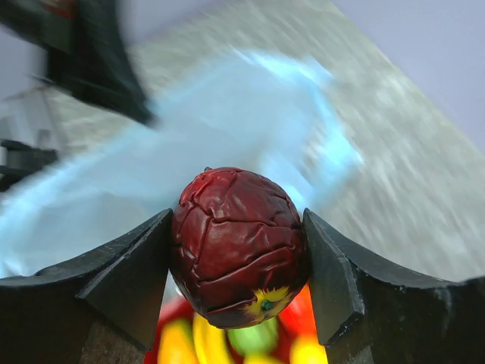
(1) In this image, is the dark red fruit near (238, 242) less than 0.09 m from the tips of the fingers?
A: No
B: Yes
Solution: B
